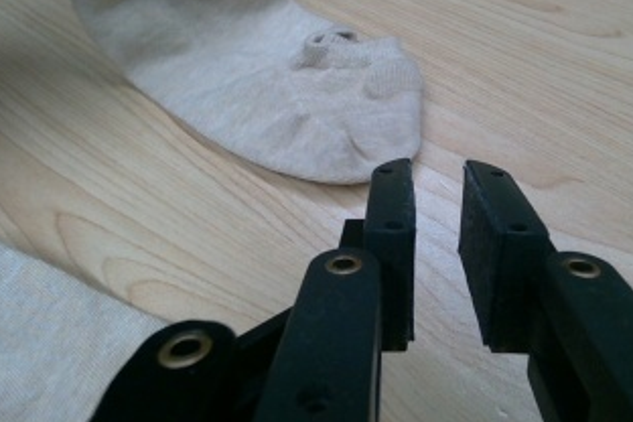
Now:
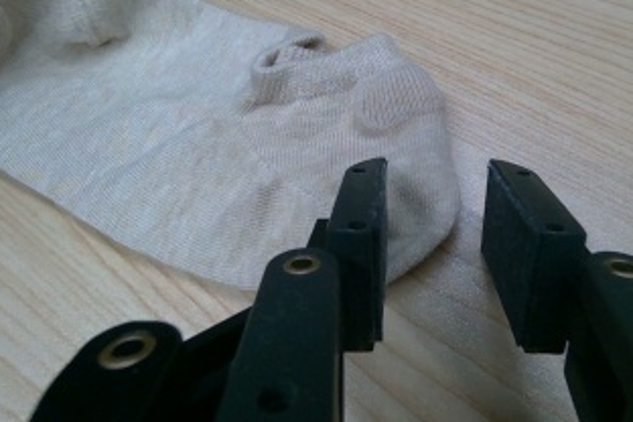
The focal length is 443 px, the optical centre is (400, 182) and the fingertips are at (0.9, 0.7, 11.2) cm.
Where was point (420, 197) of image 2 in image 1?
[397, 138]
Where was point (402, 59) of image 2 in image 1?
[403, 54]
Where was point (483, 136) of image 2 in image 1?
[448, 101]
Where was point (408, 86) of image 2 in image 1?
[403, 71]
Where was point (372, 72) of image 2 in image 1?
[381, 59]
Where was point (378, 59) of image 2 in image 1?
[387, 52]
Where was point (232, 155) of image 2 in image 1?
[282, 93]
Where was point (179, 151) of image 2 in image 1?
[249, 85]
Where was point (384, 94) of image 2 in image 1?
[386, 73]
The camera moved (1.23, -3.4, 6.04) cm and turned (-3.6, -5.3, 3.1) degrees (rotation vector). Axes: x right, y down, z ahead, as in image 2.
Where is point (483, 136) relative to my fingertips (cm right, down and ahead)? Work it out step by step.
In image 1: (448, 101)
Lens distortion: small
Corrected for the turn = (448, 101) rotated by (3.6, 5.3, -3.1) degrees = (486, 67)
Shift in y = 67 - 136 = -69 px
Pixels from centre = 67 - 182 = -115 px
Depth = (focal length · move down - pixels from centre · move ahead) / shift = (443 · (-3.4) - (-115) · 6.04) / (-69) = (-1506.2 - (-694.6)) / (-69) = -811.6 / (-69) = 11.8 cm
Right of the camera = (x - centre x) · depth / focal length = (483 - 400) · 11.8 / 443 = 2.2 cm
Down from the camera = (y - centre y) · depth / focal length = (136 - 182) · 11.8 / 443 = -1.2 cm
Offset = (right, down, depth) - fingertips = (2.2, -1.2, 11.8) - (0.9, 0.7, 11.2) = (1.3, -1.9, 0.6) cm
Would the fingertips close on that exact spot? maybe
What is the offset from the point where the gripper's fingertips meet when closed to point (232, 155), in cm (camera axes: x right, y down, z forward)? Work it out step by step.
In image 1: (282, 93)
Lens distortion: small
Corrected for the turn = (282, 93) rotated by (3.6, 5.3, -3.1) degrees = (318, 71)
Shift in x = 318 - 232 = 86 px
Pixels from centre = 318 - 400 = -82 px
Depth = (focal length · move right - pixels from centre · move ahead) / shift = (443 · 1.23 - (-82) · 6.04) / 86 = (544.89 - (-495.28)) / 86 = 1040.17 / 86 = 12.1 cm
Right of the camera = (x - centre x) · depth / focal length = (232 - 400) · 12.1 / 443 = -4.6 cm
Down from the camera = (y - centre y) · depth / focal length = (155 - 182) · 12.1 / 443 = -0.7 cm
Offset = (right, down, depth) - fingertips = (-4.6, -0.7, 12.1) - (0.9, 0.7, 11.2) = (-5.5, -1.4, 0.9) cm
Would the fingertips close on that exact spot? no
